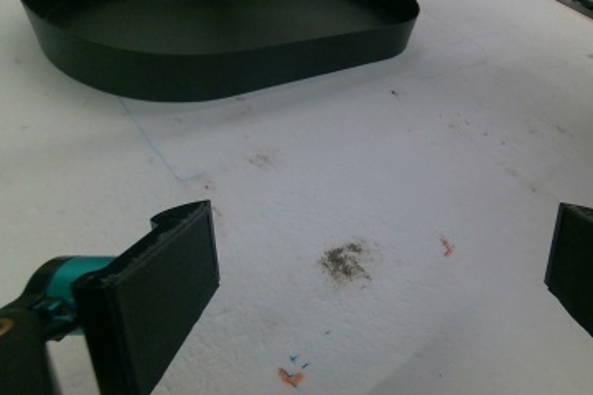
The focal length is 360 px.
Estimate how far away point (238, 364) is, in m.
0.13
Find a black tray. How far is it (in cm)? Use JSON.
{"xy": [218, 58], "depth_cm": 20.0}
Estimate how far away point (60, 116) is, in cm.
18.2
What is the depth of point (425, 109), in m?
0.27
